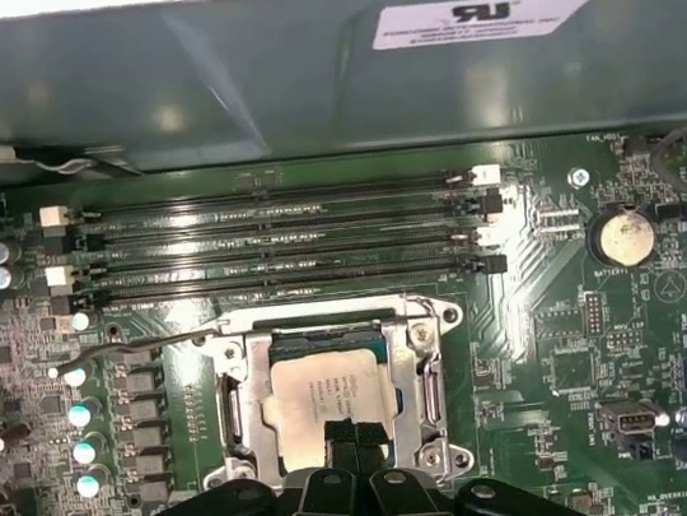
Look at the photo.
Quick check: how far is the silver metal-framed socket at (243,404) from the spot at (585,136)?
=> Roughly 0.162m.
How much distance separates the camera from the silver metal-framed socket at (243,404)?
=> Roughly 0.184m.
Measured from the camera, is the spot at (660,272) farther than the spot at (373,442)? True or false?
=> True.
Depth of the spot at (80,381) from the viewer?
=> Roughly 0.180m.
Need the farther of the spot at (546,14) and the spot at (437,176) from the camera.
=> The spot at (437,176).
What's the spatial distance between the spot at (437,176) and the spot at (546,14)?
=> Roughly 0.110m.
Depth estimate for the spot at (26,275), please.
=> Roughly 0.185m.
